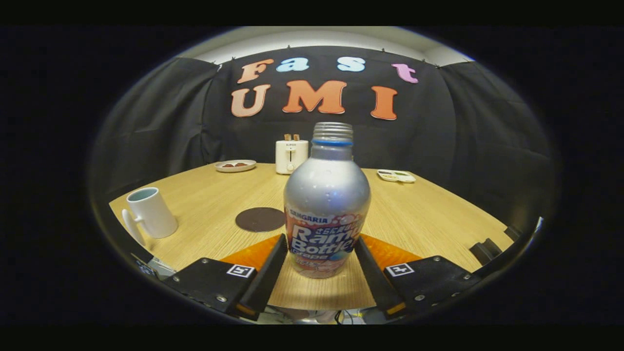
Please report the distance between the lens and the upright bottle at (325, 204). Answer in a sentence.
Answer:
The camera sees the upright bottle at (325, 204) at a depth of 9.9cm.
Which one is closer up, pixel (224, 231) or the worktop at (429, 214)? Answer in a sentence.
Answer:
Between the worktop at (429, 214) and pixel (224, 231), the nearer to the camera turns out to be pixel (224, 231).
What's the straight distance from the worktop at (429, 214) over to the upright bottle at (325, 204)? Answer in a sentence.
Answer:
The worktop at (429, 214) and the upright bottle at (325, 204) sit about 33.2cm from each other.
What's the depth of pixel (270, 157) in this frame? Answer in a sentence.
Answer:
From the viewpoint of this photo, pixel (270, 157) is 92.1cm away.
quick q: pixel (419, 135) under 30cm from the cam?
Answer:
No.
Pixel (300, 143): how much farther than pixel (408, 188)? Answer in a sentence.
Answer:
Relative to pixel (408, 188), pixel (300, 143) is further back by 9.4cm.
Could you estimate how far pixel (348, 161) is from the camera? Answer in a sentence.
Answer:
Pixel (348, 161) has a depth from the camera of 11.1cm.
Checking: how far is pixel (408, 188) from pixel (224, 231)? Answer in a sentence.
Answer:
In the real scene, pixel (408, 188) and pixel (224, 231) are separated by 55.7cm, point to point.
